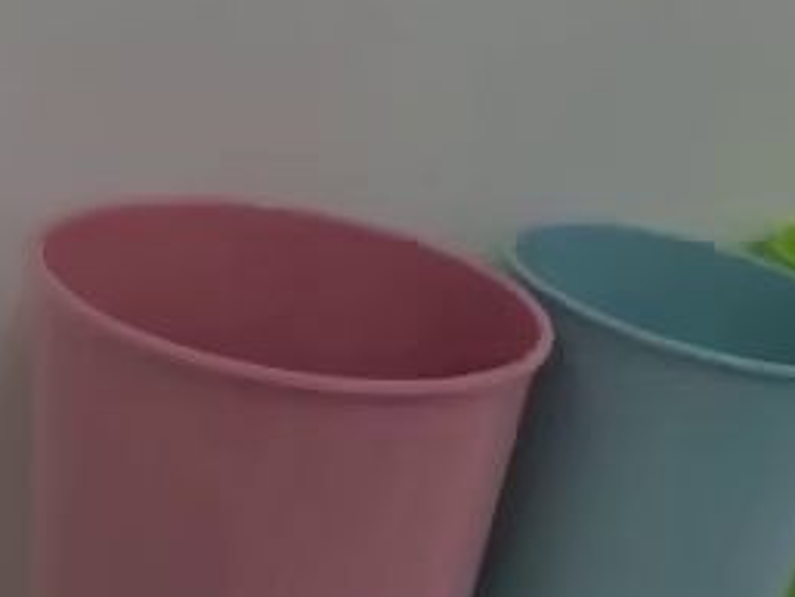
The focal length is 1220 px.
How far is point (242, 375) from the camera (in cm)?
32.1
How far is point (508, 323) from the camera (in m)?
0.439
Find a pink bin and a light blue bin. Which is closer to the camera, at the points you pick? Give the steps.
Pink bin: at (264, 511), depth: about 34.4 cm
Light blue bin: at (675, 456), depth: about 44.5 cm
Compare the depths: 34.4 < 44.5
Closer to the camera: pink bin
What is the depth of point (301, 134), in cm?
46.8
